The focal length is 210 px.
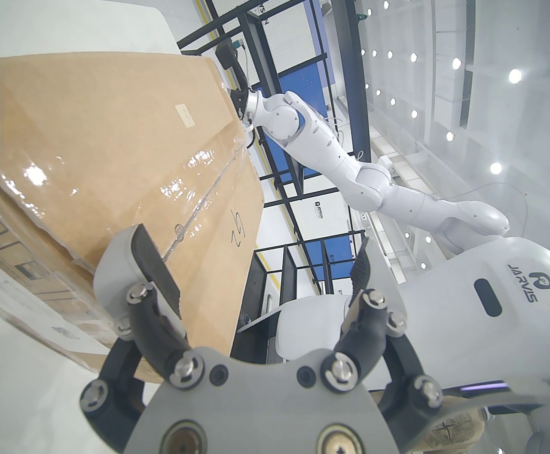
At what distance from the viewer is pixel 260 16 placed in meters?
0.878

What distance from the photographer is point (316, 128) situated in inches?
19.46

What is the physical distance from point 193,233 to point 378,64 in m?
6.421

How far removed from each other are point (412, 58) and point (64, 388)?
6113mm

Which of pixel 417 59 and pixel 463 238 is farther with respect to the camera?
pixel 417 59

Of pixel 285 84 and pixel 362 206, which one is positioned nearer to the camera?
pixel 362 206

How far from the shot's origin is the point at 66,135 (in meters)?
0.085

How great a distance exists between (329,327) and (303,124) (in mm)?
493

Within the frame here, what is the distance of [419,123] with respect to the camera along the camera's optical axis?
13.535 feet

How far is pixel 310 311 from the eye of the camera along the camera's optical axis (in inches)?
21.73

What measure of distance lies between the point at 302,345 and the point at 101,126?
1.843ft

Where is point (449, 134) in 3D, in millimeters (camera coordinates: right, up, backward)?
(3511, 1805, -3643)

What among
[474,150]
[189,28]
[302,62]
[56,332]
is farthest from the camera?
[474,150]

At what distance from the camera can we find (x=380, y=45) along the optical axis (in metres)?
4.230

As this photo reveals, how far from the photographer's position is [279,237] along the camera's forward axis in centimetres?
305.3

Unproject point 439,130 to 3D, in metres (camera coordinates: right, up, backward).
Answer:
(3.450, 1.966, -3.802)

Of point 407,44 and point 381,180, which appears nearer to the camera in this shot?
point 381,180

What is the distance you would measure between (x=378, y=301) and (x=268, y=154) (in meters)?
3.340

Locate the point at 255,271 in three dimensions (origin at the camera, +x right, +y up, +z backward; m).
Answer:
(-0.071, -0.394, -2.005)

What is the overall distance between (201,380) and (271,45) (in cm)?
313.2

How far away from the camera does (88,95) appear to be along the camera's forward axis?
99 mm

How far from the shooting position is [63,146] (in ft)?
0.273

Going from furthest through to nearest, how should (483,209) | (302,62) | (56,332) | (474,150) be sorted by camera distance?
(474,150) > (302,62) > (483,209) > (56,332)
